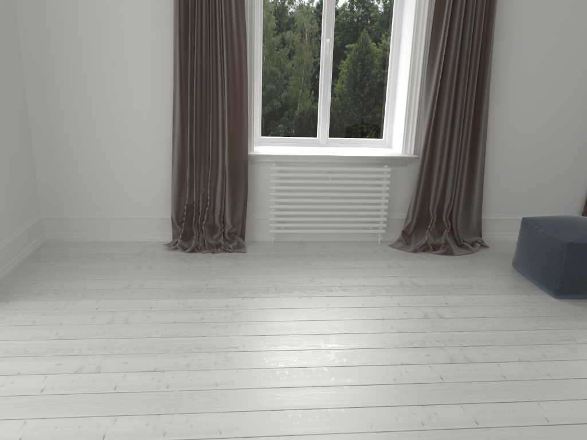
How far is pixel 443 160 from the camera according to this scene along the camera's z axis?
367cm

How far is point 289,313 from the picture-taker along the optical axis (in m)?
2.76

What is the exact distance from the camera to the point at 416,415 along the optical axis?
1.98m

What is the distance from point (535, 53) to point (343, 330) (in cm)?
256

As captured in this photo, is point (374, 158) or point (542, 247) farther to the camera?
point (374, 158)

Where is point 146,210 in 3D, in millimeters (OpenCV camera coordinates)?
(-1084, -70, 3748)

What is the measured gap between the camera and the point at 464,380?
2210 mm

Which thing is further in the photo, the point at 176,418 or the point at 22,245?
the point at 22,245

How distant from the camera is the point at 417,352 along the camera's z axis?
7.95 feet

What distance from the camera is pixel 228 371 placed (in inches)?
87.5

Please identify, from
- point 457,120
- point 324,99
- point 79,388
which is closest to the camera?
point 79,388

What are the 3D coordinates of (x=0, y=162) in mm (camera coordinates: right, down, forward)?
(-1771, -345, 3071)

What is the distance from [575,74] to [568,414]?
2725 mm

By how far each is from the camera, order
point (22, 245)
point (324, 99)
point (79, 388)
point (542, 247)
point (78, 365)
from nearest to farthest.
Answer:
point (79, 388), point (78, 365), point (542, 247), point (22, 245), point (324, 99)

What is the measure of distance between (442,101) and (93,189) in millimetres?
2581

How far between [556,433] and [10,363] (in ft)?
7.39

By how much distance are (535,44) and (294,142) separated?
1885 millimetres

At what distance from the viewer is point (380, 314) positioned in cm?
278

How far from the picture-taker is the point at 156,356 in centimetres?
232

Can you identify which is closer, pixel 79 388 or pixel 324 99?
pixel 79 388

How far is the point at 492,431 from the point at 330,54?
287cm

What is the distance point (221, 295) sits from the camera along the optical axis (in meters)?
2.95

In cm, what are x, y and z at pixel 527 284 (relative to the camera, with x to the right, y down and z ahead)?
(149, 41, 324)
